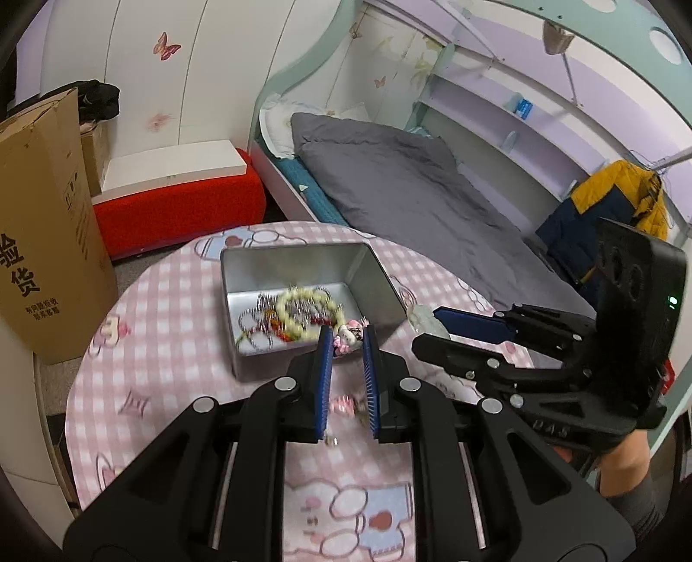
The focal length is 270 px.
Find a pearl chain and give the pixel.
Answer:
(346, 404)

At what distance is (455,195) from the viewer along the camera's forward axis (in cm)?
117.5

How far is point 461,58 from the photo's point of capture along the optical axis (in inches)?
51.30

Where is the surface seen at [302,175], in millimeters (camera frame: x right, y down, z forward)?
(-176, -359, 997)

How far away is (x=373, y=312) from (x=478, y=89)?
175.5cm

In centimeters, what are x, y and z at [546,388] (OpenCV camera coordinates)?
(9.6, 5.9, 9.3)

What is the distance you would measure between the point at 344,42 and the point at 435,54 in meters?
0.733

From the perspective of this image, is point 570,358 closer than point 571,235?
Yes

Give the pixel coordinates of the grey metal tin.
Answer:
(298,259)

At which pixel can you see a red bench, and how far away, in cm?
(181, 207), 89.3 cm

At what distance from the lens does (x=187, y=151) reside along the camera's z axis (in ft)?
3.167

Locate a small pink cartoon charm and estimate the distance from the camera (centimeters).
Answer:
[348,339], 12.8 centimeters

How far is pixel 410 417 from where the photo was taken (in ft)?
0.223

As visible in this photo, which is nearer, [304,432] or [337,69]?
[304,432]

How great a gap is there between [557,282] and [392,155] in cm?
98.3

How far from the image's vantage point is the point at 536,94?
103.3 centimetres

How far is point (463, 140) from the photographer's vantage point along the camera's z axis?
153.0 centimetres

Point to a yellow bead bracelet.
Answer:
[302, 309]

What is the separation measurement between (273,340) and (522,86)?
1.826m

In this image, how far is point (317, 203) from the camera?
916mm

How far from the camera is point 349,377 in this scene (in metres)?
0.233

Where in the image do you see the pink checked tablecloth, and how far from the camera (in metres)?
(181,359), 0.187 metres
